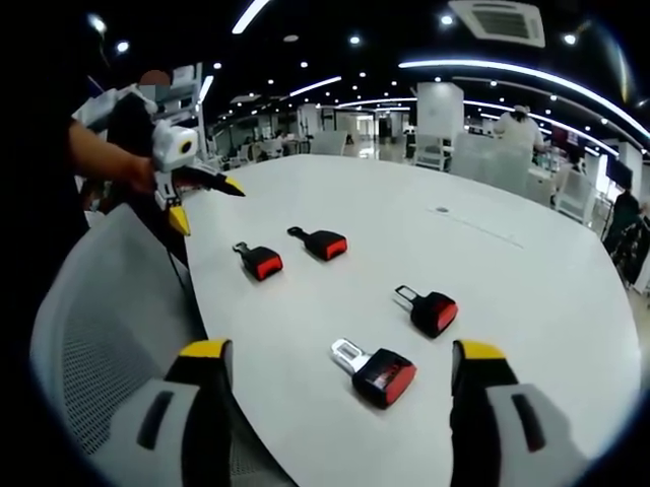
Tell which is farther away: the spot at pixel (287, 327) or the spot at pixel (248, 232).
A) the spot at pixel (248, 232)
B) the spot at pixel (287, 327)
A)
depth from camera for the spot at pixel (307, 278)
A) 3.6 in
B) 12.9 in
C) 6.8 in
B)
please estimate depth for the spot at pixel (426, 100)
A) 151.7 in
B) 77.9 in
A)
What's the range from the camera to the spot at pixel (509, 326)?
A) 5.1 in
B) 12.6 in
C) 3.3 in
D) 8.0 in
D)
